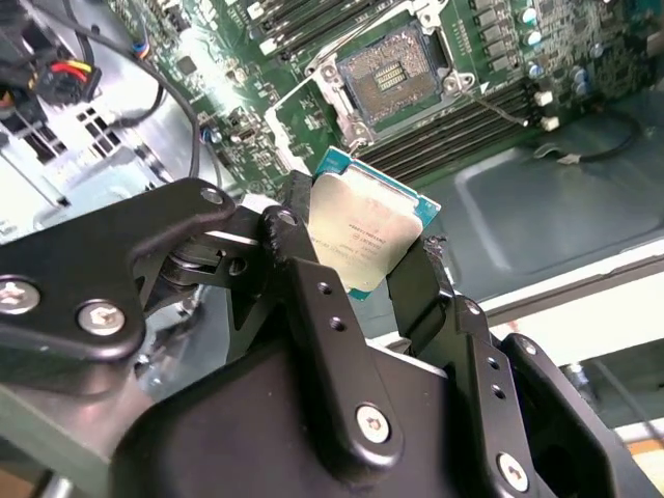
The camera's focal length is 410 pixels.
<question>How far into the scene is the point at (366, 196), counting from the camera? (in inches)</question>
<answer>5.5 inches</answer>
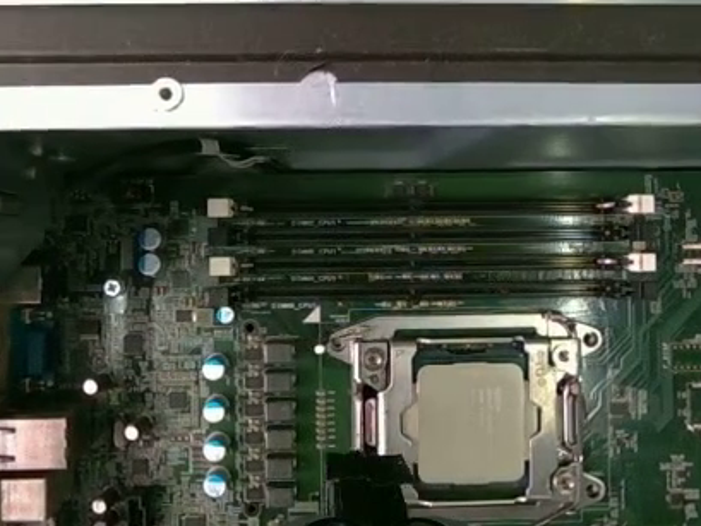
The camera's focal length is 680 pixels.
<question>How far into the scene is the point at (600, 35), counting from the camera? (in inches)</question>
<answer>4.0 inches</answer>
